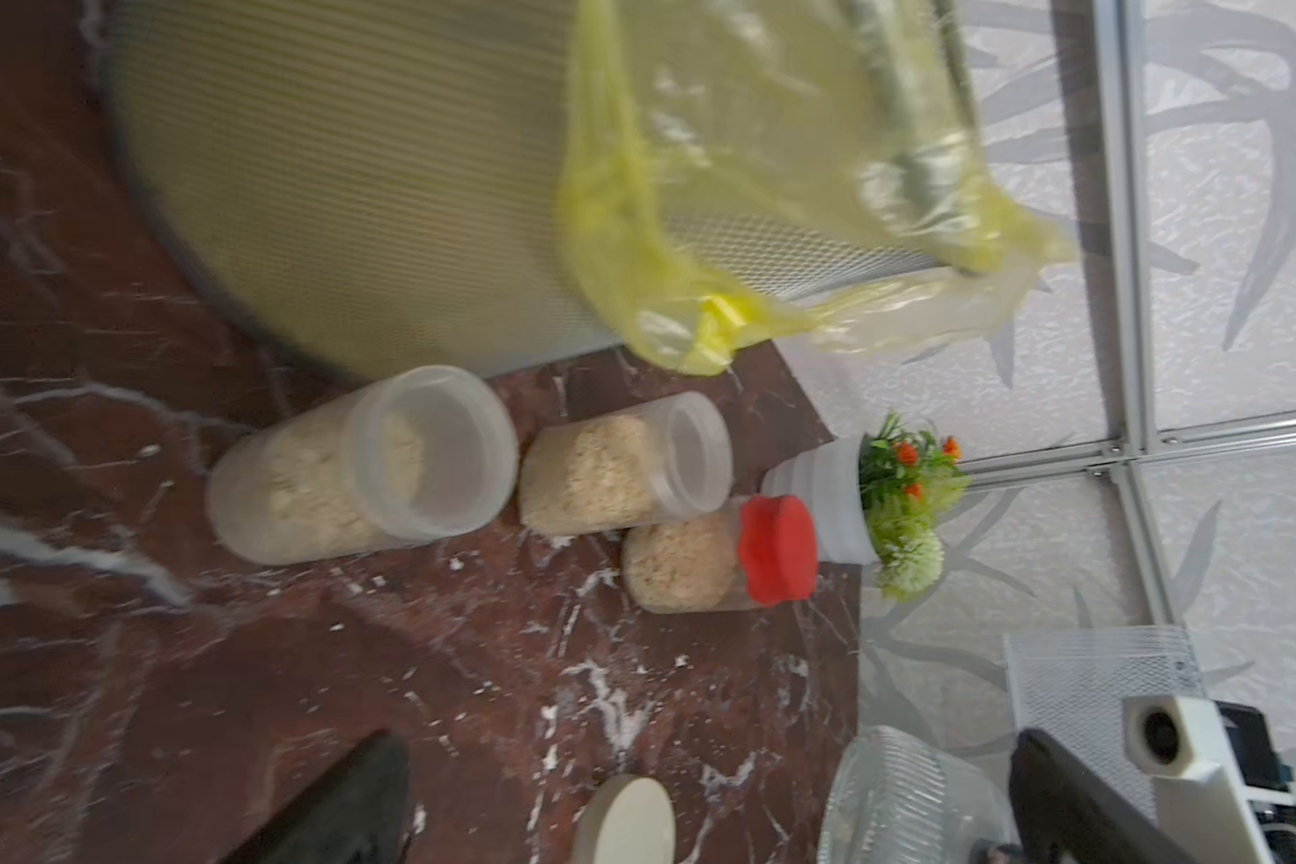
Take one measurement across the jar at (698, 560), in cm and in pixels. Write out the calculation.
Physical size: about 13.7 cm
Edge pixels: (623, 573), (816, 541)
Size in the image = sqrt((816 - 623)^2 + (573 - 541)^2) = 196 px
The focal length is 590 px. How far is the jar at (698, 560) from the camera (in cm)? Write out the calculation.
Distance = focal length * physical size / size in the image = 590 * 13.7 / 196 = 41.2 cm
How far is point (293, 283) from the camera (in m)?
0.231
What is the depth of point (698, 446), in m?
0.337
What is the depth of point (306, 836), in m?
0.069
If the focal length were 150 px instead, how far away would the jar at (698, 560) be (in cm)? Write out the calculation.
Distance = focal length * physical size / size in the image = 150 * 13.7 / 196 = 10.5 cm
